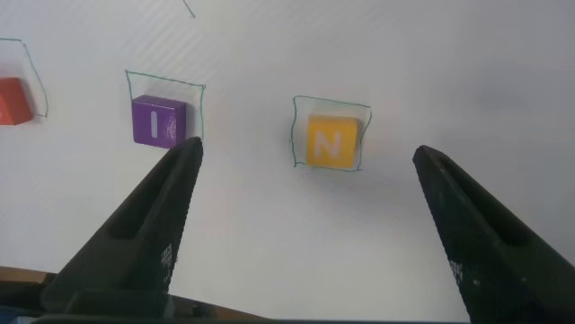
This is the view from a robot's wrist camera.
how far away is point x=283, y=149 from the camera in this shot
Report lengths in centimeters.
20.2 centimeters.
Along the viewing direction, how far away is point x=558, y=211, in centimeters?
20.5 centimeters.
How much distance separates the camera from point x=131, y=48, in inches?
7.1 inches.
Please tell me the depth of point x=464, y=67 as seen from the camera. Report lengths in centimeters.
17.0 centimeters.
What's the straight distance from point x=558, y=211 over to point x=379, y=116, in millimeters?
149 millimeters.
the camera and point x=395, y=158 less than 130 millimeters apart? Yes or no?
No.
